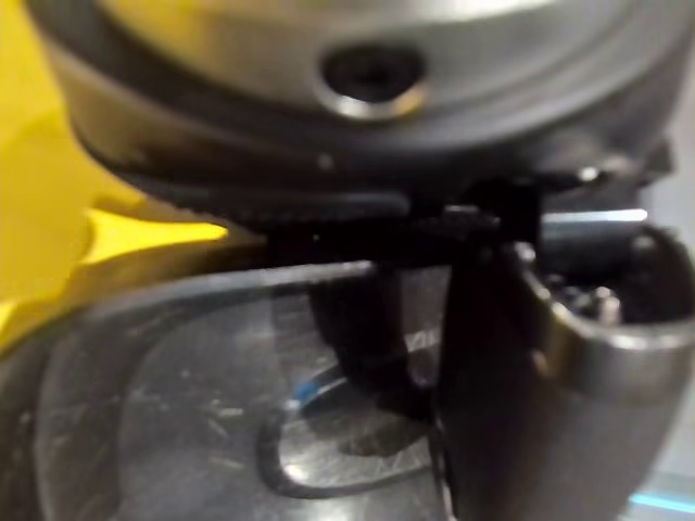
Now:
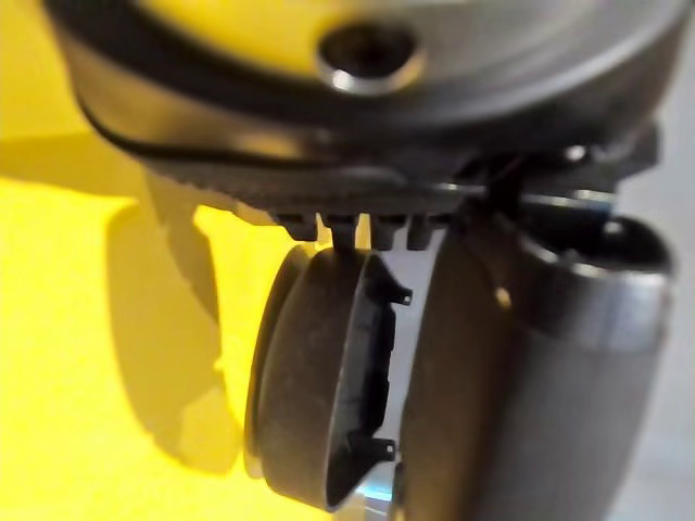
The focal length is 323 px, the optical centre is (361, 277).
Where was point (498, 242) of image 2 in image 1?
on the gripper
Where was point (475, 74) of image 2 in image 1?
moved
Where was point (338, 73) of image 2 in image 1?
moved
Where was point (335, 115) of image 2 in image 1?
moved
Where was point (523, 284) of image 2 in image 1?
on the gripper
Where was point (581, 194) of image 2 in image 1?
moved
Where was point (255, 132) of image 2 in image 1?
moved
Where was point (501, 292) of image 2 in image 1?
on the gripper
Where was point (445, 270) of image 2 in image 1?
on the gripper
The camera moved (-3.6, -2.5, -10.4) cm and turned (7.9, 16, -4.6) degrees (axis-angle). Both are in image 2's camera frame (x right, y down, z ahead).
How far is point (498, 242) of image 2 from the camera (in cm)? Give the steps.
Same point in image 1: it moves with the camera, so can't triangulate
Estimated depth ≈ 5.3 cm
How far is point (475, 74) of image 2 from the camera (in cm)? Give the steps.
Same point in image 1: it moved, so can't triangulate
Estimated depth ≈ 4.2 cm
